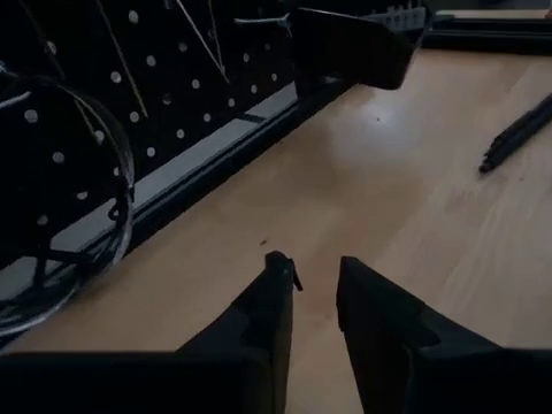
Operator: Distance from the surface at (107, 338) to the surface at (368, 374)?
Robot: 217 mm.
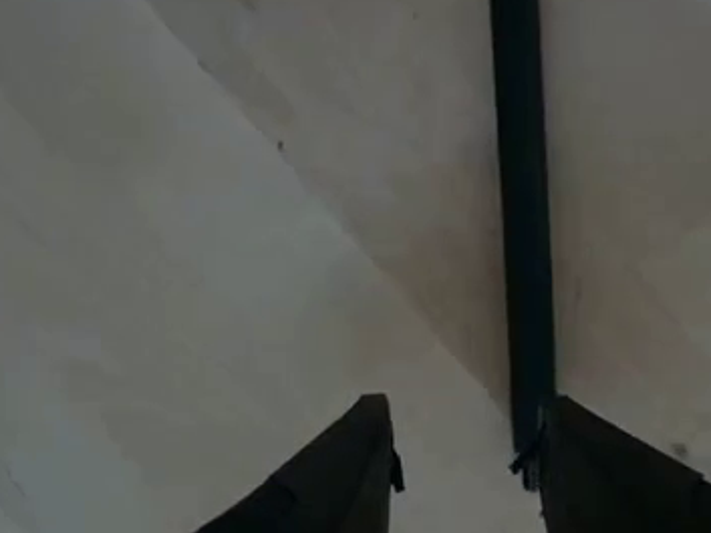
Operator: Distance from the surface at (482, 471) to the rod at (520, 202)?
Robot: 60 mm.
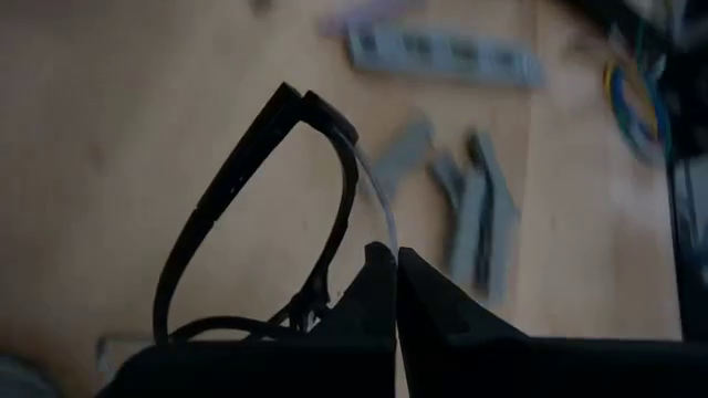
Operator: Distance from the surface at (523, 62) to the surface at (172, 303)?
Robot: 404 mm.
